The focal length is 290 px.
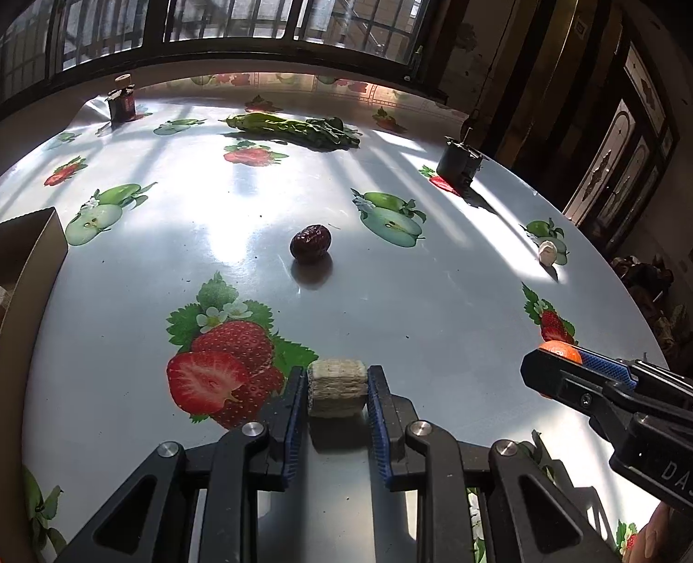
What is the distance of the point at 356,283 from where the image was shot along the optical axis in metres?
0.182

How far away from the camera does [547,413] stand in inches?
5.65

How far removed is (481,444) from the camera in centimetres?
12.2

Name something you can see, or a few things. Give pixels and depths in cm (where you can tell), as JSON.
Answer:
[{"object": "dark red date", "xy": [310, 244], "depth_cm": 17.2}, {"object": "small jar", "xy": [122, 103]}, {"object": "cardboard box", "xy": [28, 275]}, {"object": "round table", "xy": [430, 312], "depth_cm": 18.2}, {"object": "dark metal block", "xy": [458, 161], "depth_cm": 36.3}, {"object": "beige woven block", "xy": [337, 389], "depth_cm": 10.5}]

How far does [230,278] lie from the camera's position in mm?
159

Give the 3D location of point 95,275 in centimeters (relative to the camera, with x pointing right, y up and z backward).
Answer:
(-16.2, 0.7, -13.1)

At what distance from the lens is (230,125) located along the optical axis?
0.330 metres

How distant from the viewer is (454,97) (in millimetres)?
1124

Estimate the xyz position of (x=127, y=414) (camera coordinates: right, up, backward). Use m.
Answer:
(-0.098, -0.058, -0.088)

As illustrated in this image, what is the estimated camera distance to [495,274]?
0.782 ft

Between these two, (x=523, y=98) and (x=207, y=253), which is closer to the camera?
(x=207, y=253)

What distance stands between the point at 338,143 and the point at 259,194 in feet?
0.597

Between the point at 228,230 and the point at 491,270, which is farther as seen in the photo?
the point at 491,270

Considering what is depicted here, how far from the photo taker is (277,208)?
0.724 ft

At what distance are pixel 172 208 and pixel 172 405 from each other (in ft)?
0.524

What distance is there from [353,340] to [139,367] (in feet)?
0.372

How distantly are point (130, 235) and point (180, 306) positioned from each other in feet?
0.284
